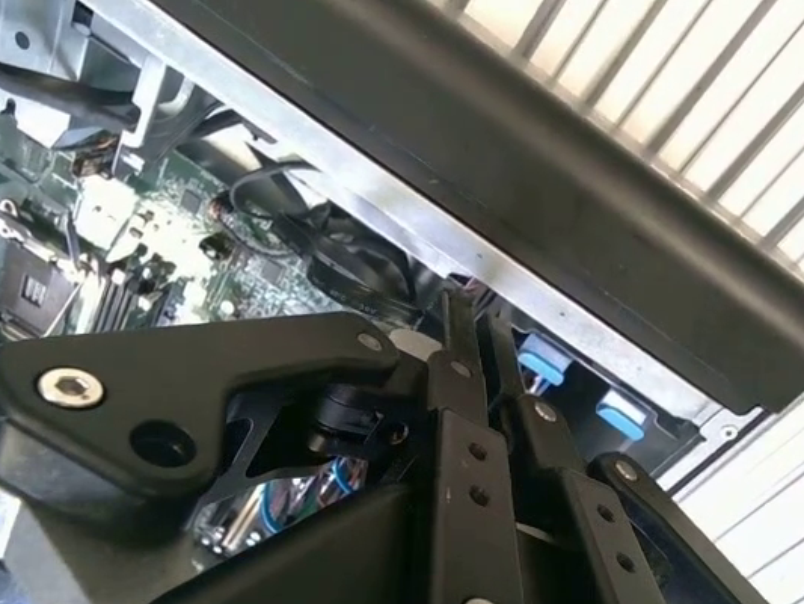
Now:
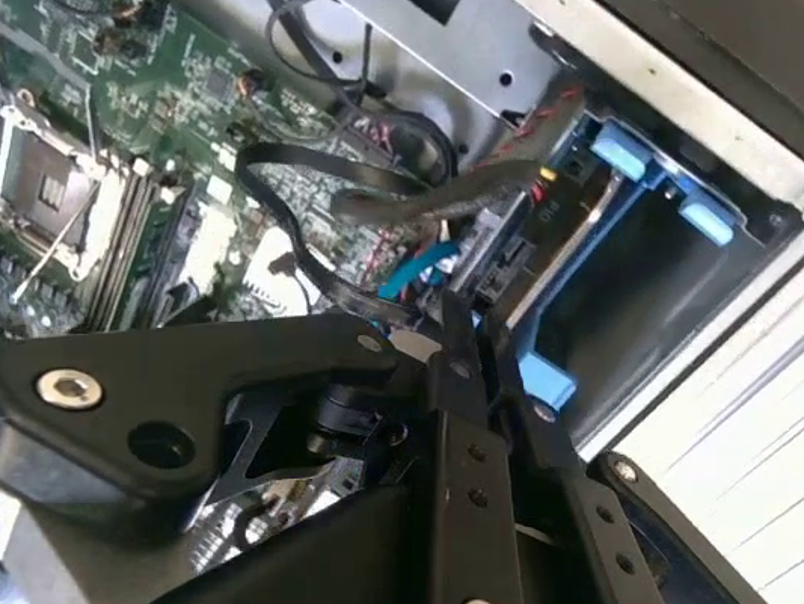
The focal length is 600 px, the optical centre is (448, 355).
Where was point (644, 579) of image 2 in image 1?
on the gripper
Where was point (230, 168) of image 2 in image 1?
[204, 276]
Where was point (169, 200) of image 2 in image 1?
[146, 307]
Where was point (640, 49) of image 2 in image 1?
[551, 296]
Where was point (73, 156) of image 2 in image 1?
[53, 261]
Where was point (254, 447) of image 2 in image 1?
on the gripper
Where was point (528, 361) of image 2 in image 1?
hidden
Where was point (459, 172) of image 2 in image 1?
[416, 291]
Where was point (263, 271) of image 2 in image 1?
hidden
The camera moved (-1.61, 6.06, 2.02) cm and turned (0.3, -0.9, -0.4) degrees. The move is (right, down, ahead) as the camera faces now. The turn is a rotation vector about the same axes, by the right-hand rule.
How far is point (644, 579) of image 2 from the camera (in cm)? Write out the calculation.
In image 1: it moves with the camera, so can't triangulate
Depth ≈ 8.3 cm
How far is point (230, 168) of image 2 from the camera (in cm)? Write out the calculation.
In image 1: (204, 276)
Lens distortion: small
Without the rotation = (204, 276) rotated by (-0.3, 0.9, 0.4) degrees = (216, 278)
Disparity in y = 278 − 168 = 110 px
Pixels from centre = 278 − 355 = -77 px
Depth = (focal length × move down − pixels from centre × move ahead) / disparity = (600 × 6.06 − (-77) × 2.02) / 110 = (3636 − (-155.54)) / 110 = 3791.54 / 110 = 34.5 cm
